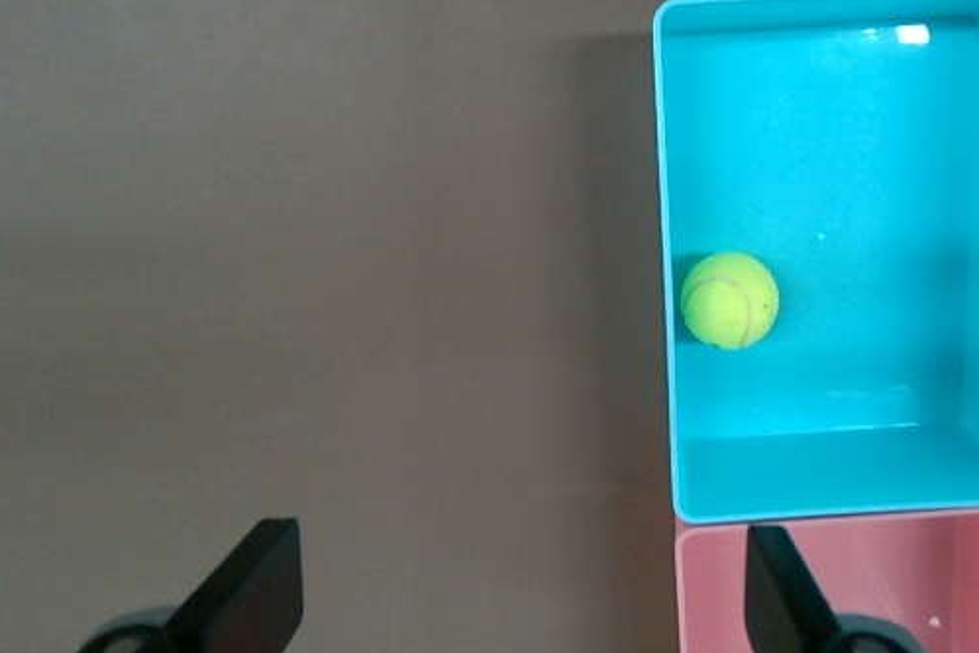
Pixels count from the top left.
which direction should the robot hand go, and how much, to face the ball near (728, 293) straight on
(in cm) Just the number. Count right and down as positive. (10.7, -0.6)
Report the horizontal and vertical correction that brings the gripper in line with the blue bin near (874, 140). (in cm) Just the number. Positive means right and down. (21.5, -10.4)
Determine if the end effector, advanced 20 cm along its pointing direction, would still be short of the blue bin near (874, 140). Answer yes or no. Yes
Please report the distance between the lens and the ball near (728, 293). (in cm) Just the number. 47.7
